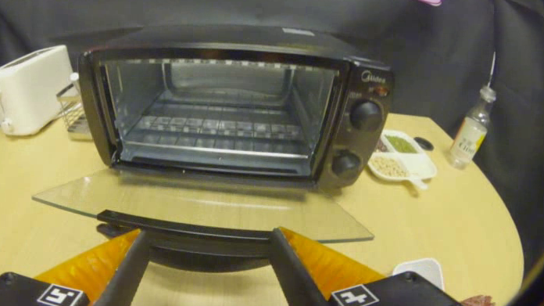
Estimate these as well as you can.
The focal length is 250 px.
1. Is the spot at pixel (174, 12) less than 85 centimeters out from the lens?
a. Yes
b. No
a
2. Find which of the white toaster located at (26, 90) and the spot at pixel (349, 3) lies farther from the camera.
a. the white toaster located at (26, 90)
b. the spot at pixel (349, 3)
b
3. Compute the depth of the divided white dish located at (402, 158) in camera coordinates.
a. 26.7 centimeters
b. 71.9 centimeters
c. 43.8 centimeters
c
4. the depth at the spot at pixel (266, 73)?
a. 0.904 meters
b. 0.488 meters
b
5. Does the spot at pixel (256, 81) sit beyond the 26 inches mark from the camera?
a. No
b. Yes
a
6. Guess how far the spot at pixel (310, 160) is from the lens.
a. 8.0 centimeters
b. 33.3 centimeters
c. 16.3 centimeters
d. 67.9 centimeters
b
